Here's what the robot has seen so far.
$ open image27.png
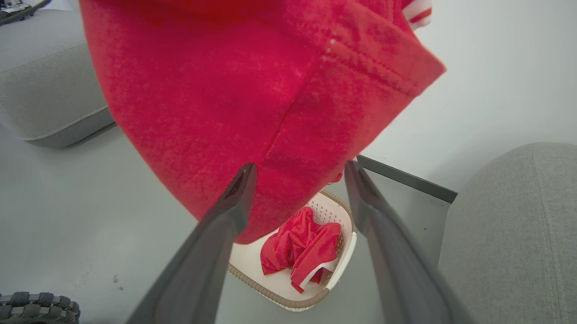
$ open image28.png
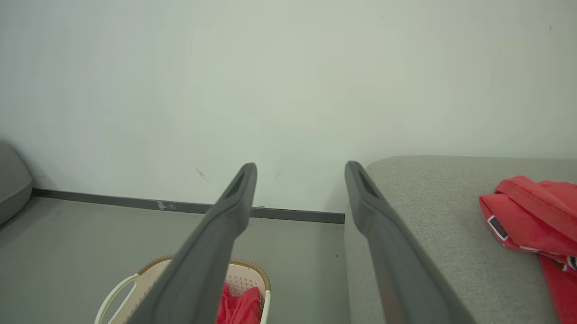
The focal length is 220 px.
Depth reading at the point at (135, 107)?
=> 63 cm.
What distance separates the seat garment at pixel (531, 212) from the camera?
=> 21 cm.
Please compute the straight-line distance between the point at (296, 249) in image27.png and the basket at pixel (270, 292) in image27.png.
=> 12 cm.
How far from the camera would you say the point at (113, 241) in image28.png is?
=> 72 cm.
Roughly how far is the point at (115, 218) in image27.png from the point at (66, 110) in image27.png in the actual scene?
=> 34 cm.
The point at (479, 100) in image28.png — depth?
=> 48 cm.
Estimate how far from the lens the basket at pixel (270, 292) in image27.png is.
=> 35 cm.
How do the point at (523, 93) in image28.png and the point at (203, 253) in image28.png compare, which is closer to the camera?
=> The point at (203, 253) in image28.png.
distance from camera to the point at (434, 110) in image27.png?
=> 51 cm.
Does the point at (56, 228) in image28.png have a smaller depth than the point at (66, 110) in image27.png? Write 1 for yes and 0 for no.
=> 0
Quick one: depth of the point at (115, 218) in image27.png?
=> 52 cm.
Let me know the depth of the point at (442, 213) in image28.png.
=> 30 cm.
